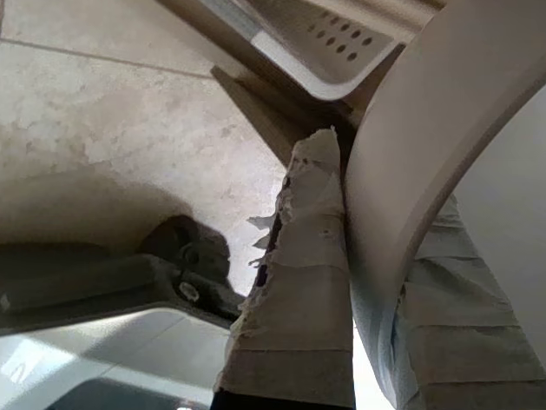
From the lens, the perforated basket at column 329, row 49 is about 0.43 metres away.
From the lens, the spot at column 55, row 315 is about 0.48 metres away.
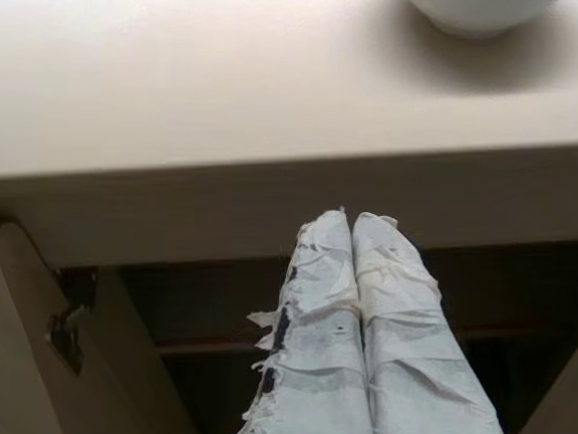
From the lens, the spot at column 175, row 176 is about 0.34 metres away.
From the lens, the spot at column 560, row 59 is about 0.36 metres away.
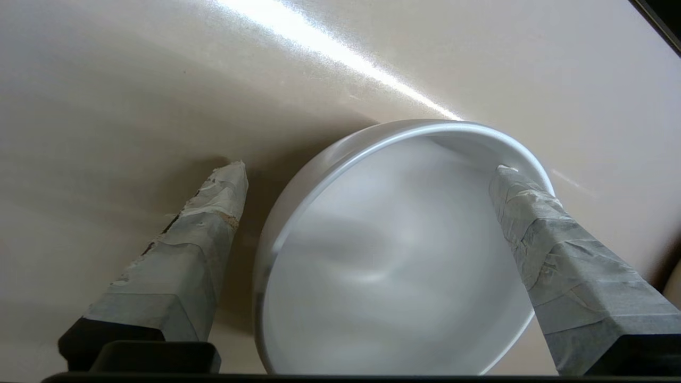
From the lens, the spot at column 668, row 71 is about 0.18 metres away.
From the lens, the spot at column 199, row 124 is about 0.12 metres away.
